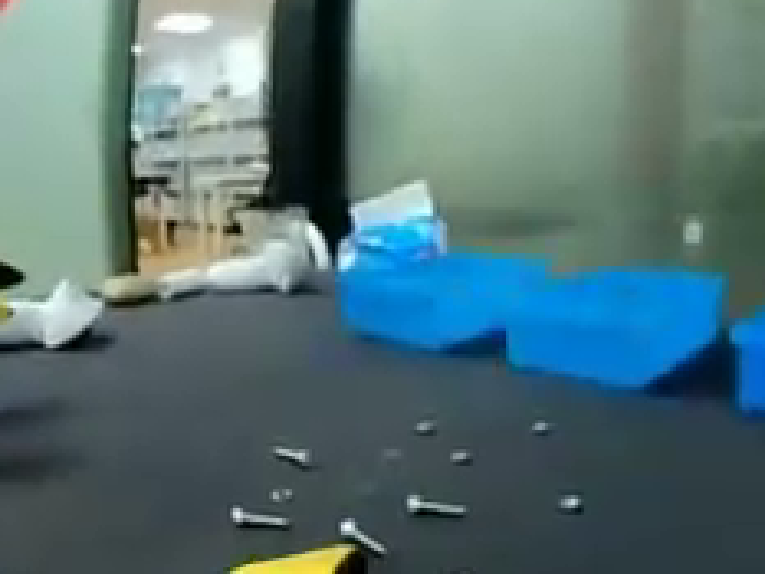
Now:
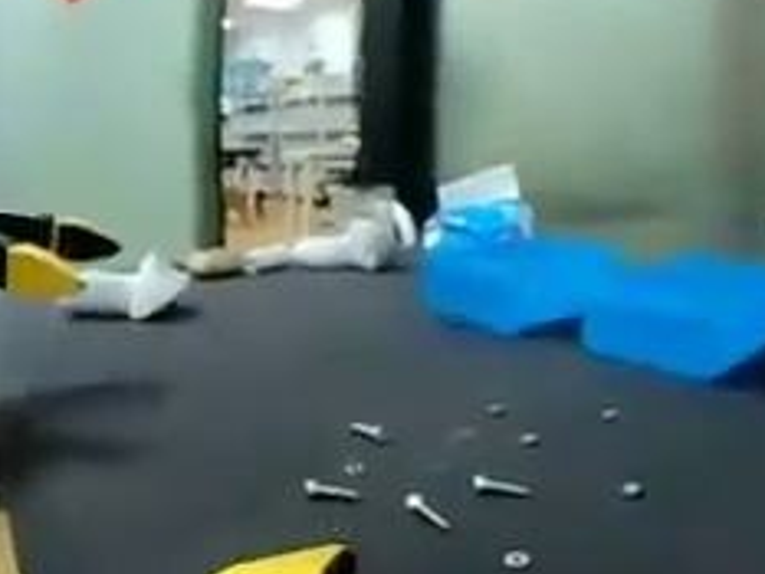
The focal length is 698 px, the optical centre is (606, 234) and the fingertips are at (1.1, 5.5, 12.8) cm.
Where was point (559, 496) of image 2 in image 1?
[496, 514]
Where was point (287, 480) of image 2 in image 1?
[213, 509]
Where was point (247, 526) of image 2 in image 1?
[177, 559]
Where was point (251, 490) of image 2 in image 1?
[177, 521]
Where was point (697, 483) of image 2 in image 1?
[634, 493]
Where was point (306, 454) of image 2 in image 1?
[232, 481]
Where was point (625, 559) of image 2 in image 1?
out of view
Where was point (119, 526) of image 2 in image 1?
[47, 564]
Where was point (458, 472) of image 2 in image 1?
[390, 494]
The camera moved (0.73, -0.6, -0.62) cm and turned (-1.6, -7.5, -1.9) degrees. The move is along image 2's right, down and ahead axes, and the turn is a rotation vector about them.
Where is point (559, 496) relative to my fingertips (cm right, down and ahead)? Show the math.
Match in image 1: (496, 514)
Lens distortion: too large to triangulate
Estimated depth ~ 30.7 cm
Right of the camera ~ -2.2 cm
Down from the camera ~ 12.2 cm
Offset = (right, down, depth) - fingertips = (-2.2, 12.2, 30.7) - (1.1, 5.5, 12.8) = (-3.3, 6.7, 17.9) cm
Is that point where the fingertips would close? no
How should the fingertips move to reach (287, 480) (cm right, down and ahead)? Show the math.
Match in image 1: (213, 509)
Lens distortion: too large to triangulate
Estimated depth ~ 29.9 cm
Right of the camera ~ -15.5 cm
Down from the camera ~ 12.0 cm
Offset = (right, down, depth) - fingertips = (-15.5, 12.0, 29.9) - (1.1, 5.5, 12.8) = (-16.6, 6.5, 17.1) cm
Is that point where the fingertips would close? no
